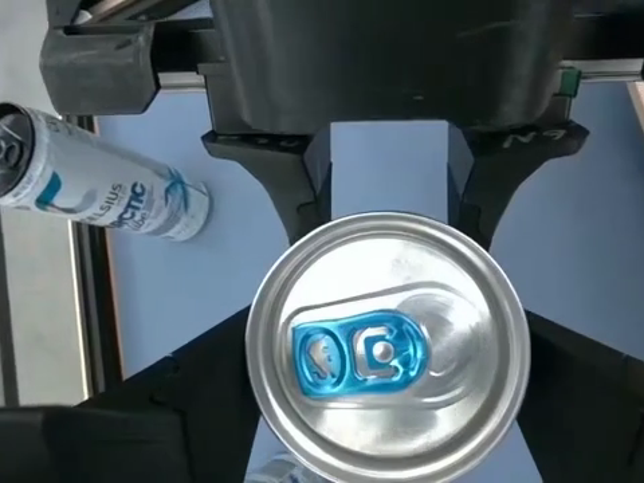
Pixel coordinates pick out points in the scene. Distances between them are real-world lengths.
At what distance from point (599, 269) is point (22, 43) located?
223.9 centimetres

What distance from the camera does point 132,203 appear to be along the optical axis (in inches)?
11.92

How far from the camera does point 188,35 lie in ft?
0.411

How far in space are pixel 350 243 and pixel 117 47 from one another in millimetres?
82

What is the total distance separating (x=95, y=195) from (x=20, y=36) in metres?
2.056

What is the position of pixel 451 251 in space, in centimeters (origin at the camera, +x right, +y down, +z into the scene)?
(2.4, 0.2, 8.0)

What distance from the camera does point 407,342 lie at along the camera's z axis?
7.8cm

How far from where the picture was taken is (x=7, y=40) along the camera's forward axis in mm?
1851

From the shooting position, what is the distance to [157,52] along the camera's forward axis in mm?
117

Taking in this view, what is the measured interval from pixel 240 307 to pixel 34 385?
1592 millimetres

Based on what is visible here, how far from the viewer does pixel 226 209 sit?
373 mm

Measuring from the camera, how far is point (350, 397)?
0.079 m

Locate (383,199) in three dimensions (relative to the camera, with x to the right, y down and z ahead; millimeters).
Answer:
(46, -32, 324)

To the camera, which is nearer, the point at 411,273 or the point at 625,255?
the point at 411,273

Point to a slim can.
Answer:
(387, 356)

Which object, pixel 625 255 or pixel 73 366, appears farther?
pixel 73 366

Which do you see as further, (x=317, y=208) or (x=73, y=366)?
(x=73, y=366)

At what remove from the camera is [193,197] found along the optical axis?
358 millimetres
